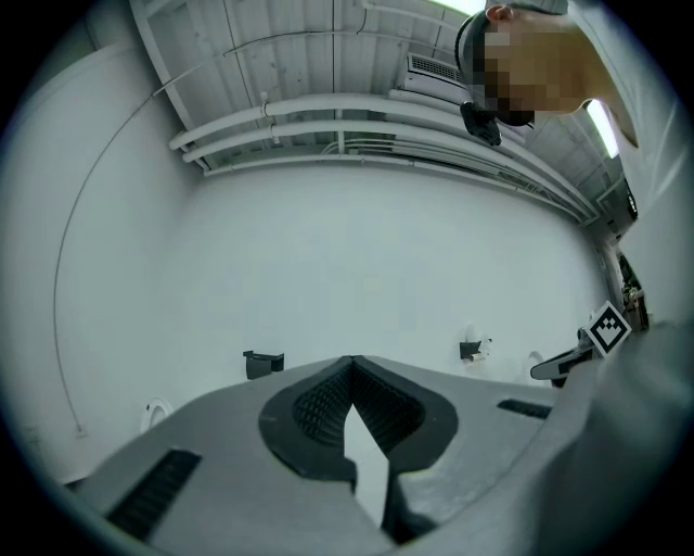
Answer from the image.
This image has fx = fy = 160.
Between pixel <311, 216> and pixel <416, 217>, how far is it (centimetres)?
73.4 cm

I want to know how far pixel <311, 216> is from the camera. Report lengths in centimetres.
105.0 cm

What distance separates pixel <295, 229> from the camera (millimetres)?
1010 mm

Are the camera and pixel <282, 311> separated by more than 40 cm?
yes

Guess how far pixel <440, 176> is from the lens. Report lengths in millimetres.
1272 mm

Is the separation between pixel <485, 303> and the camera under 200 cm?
yes

